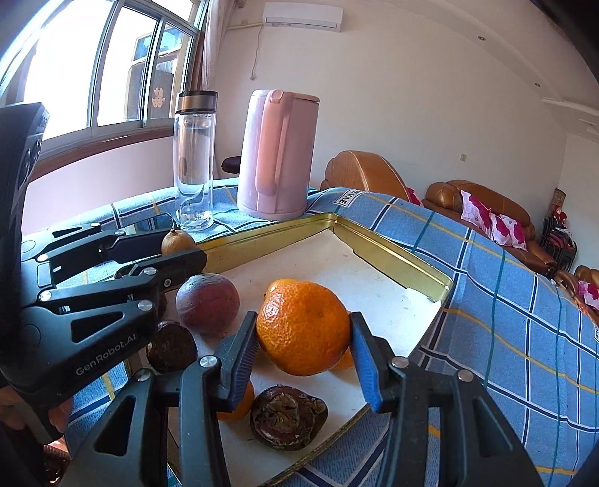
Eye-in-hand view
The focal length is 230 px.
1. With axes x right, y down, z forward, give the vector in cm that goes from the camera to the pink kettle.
(-3.1, -16.8, 28.5)
